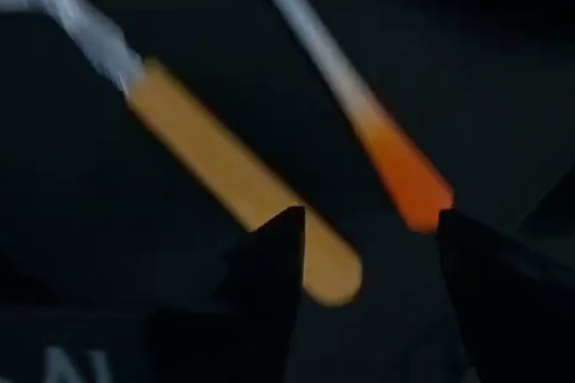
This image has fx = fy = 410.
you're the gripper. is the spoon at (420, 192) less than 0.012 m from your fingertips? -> No.
